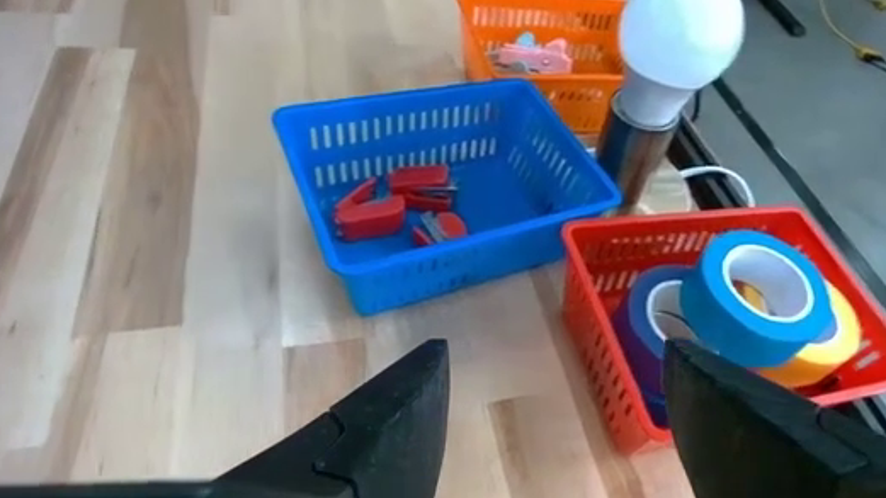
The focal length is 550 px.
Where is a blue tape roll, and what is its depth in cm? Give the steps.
Location: (757, 339)
Endpoints: (709, 242), (796, 353)
Span in the image = sqrt((796 - 709)^2 + (353 - 242)^2) = 141 px
True span: about 6.0 cm
Distance = focal length * true span / span in the image = 550 * 6.0 / 141 = 23.4 cm
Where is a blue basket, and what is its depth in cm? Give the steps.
Location: (485, 128)
Endpoints: (425, 88), (482, 280)
Span in the image = sqrt((482 - 425)^2 + (280 - 88)^2) = 200 px
True span: about 11.7 cm
Distance = focal length * true span / span in the image = 550 * 11.7 / 200 = 32.2 cm
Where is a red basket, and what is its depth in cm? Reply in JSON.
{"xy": [616, 247], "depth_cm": 29.1}
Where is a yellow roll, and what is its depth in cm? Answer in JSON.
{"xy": [829, 352], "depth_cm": 25.9}
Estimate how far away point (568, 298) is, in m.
0.29
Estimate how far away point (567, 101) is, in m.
0.37
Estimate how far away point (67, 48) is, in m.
0.36
